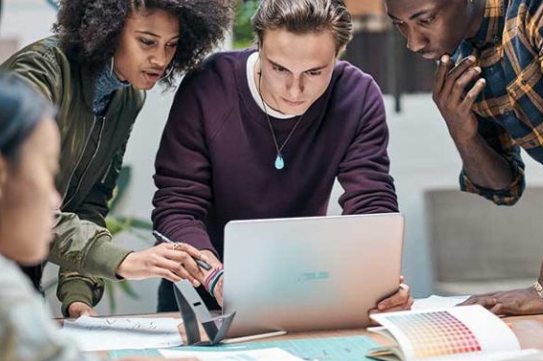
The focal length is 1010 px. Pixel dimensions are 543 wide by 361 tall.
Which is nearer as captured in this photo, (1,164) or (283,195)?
(1,164)

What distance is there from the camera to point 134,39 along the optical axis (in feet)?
6.91

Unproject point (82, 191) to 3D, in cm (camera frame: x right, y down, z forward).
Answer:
(-42, 3, 228)

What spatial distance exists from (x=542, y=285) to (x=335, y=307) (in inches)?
15.7

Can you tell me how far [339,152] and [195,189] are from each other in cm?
34

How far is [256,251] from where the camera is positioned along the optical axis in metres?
1.75

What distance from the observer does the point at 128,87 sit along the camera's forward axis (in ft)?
7.49

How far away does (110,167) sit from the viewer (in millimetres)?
2388

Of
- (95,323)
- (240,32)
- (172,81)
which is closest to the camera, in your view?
(95,323)

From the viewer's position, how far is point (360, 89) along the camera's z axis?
2.29 metres

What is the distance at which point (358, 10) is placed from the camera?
14.5 feet

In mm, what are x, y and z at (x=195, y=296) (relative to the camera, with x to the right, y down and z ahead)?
(-134, 204, 1770)

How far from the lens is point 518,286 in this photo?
12.8ft

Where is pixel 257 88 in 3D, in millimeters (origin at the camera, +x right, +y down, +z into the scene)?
(-31, -205, 2257)

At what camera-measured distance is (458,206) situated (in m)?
4.00

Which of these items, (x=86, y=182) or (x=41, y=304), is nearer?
(x=41, y=304)

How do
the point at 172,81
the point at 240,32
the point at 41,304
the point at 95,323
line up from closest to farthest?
the point at 41,304 < the point at 95,323 < the point at 172,81 < the point at 240,32

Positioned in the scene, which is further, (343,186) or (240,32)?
(240,32)

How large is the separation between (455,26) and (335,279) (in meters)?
0.54

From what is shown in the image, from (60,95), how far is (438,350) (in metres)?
0.97

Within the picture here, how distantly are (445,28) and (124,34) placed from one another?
665 mm

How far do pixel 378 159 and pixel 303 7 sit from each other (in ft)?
1.35

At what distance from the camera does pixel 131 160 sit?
3543 millimetres
